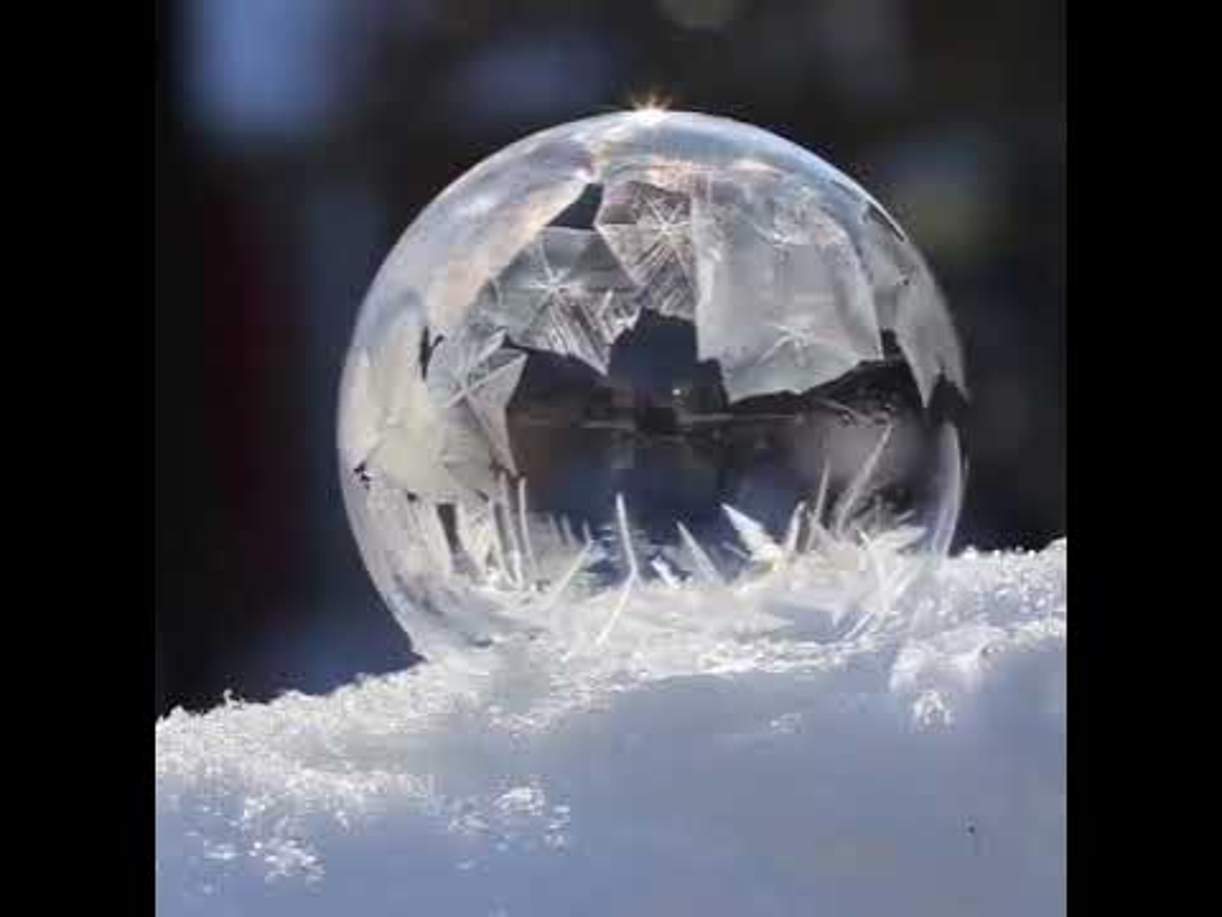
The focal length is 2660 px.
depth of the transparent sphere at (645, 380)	10 in
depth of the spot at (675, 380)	10 in
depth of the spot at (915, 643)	11 in
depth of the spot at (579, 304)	10 in
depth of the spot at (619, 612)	10 in
